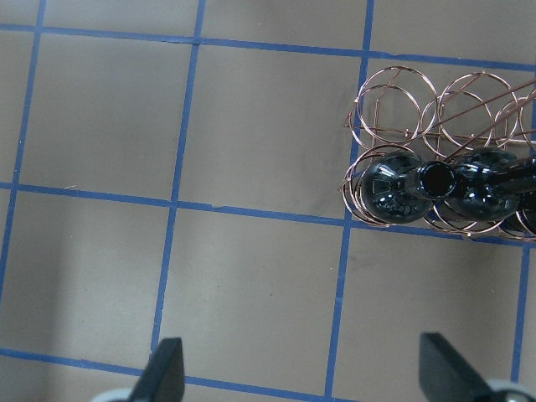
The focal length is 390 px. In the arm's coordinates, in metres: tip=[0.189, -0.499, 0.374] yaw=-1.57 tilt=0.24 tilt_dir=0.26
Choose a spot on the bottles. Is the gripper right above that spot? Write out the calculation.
Bottles: pixel (394, 189)
Going straight down, the gripper lands at: (297, 275)
Gap right in the picture: about 0.089 m
Gap up in the picture: about 0.088 m
Picture right, in the arm's axes = (cos(yaw), sin(yaw)) = (cos(-1.57), sin(-1.57)) = (0.001, -1.000)
Picture up, in the arm's axes = (-sin(yaw), cos(yaw)) = (1.000, 0.001)
Move = gap right * picture right + gap up * picture up = 0.089 * (0.001, -1.000) + 0.088 * (1.000, 0.001) = (0.088, -0.089) m
New position = tip + move = (0.189, -0.499) + (0.088, -0.089) = (0.277, -0.588) m
Length of the move = sqrt(0.088^2 + (-0.089)^2) = 0.125 m
Lined up (within 0.02 m)? 0.125 >= 0.02, so no
